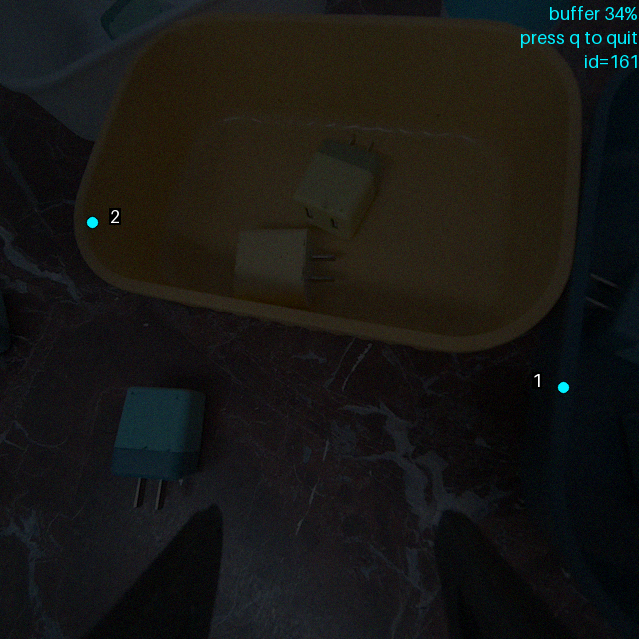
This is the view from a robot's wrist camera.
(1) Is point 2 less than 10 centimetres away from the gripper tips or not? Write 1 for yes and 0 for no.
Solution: 0
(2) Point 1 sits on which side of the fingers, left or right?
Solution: Right.
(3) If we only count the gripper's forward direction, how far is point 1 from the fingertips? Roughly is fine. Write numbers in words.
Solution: Five centimetres.
